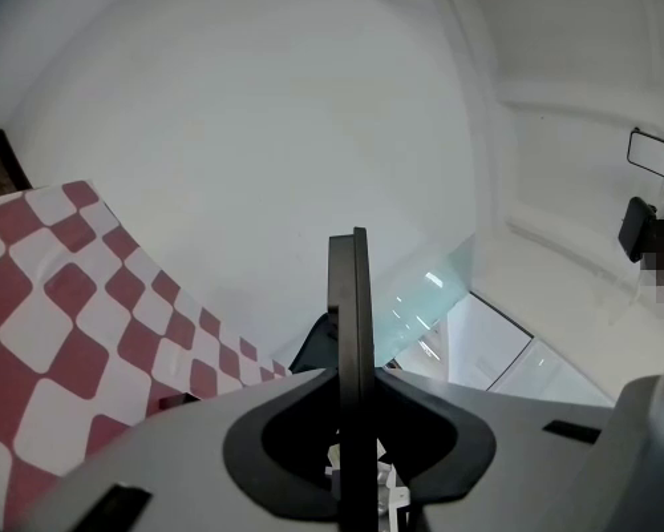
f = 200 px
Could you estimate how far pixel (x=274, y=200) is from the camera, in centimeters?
96

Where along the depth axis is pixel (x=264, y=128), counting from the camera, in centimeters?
79

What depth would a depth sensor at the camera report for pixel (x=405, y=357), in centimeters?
464

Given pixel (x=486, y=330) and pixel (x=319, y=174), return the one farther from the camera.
pixel (x=486, y=330)

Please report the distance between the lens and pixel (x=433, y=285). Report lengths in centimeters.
172

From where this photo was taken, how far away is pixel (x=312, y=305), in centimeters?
133

